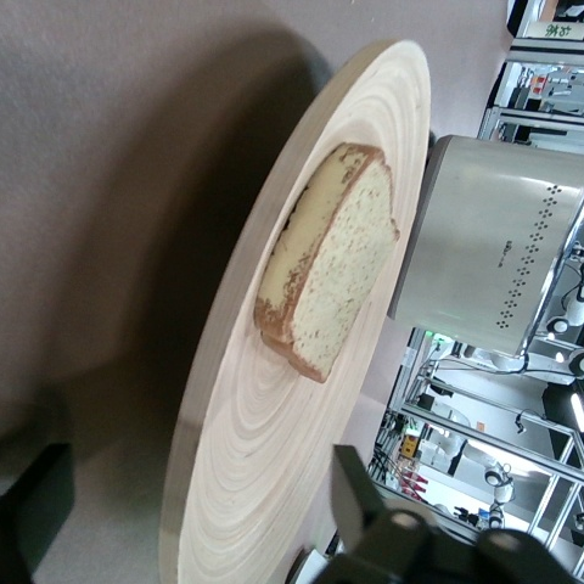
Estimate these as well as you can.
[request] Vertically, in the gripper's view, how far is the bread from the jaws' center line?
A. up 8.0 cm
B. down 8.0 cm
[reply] A. up 8.0 cm
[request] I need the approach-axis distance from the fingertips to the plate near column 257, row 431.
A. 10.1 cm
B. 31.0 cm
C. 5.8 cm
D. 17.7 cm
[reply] C. 5.8 cm
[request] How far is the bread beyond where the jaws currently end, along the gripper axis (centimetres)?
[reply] 0.6 cm
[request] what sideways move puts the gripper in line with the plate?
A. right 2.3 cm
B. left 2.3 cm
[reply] A. right 2.3 cm
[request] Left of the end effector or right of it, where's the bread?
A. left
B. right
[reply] B. right
